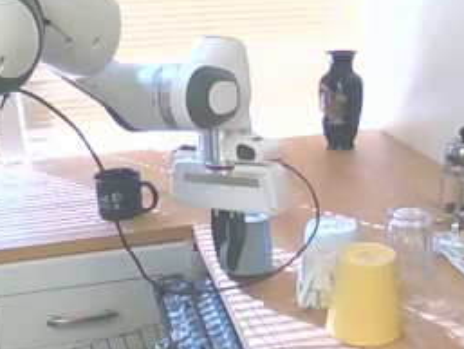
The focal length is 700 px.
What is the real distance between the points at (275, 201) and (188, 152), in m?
0.180
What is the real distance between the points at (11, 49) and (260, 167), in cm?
48.1
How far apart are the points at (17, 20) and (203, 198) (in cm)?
53.6
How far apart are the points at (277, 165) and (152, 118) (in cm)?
19.6
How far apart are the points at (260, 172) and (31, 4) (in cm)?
46.5
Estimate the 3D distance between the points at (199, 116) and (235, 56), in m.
0.125
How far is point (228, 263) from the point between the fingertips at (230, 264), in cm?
1.4
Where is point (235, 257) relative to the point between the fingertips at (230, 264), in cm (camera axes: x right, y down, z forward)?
0.8, -1.2, -1.0
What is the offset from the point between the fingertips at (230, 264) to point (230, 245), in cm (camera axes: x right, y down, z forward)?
0.0, -3.1, -2.4
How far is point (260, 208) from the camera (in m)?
1.038
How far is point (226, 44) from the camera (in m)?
0.993
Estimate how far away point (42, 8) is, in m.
0.689
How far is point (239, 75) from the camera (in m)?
1.008
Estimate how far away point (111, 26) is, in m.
0.762
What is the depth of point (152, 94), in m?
0.953
